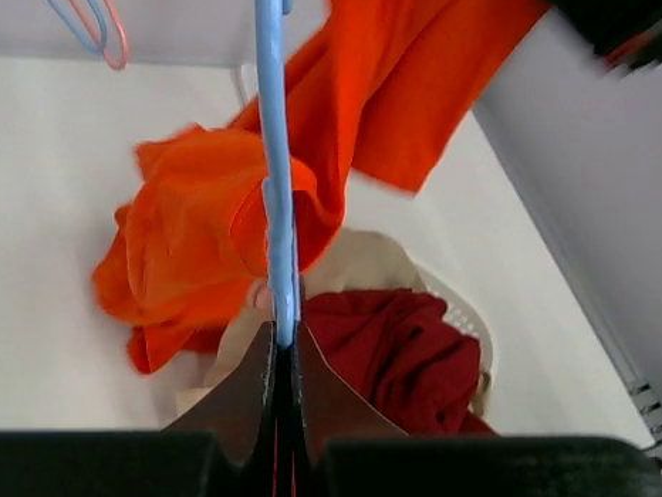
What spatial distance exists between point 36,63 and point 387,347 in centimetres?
61.1

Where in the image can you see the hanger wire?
[273, 104]

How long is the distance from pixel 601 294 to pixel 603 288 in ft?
0.06

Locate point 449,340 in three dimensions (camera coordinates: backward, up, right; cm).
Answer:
(-53.0, -8.6, 11.1)

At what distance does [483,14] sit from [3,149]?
59.1cm

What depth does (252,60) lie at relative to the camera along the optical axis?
35.36 inches

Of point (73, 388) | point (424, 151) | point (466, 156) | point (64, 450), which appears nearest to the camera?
point (64, 450)

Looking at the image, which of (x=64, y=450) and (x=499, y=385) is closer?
(x=64, y=450)

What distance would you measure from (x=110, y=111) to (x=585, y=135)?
780 millimetres

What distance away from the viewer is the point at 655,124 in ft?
2.92

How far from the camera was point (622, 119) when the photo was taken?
3.061 ft

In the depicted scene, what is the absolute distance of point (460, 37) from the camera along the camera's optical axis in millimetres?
302

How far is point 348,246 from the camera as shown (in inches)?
22.06

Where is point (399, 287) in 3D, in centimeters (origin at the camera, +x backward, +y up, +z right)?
(-60.4, -4.2, 7.3)

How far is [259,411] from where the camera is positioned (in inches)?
3.44

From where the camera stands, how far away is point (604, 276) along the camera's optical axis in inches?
38.58

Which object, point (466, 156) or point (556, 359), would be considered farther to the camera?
point (466, 156)

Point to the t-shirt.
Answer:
[193, 210]

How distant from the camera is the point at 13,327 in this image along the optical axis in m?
0.55
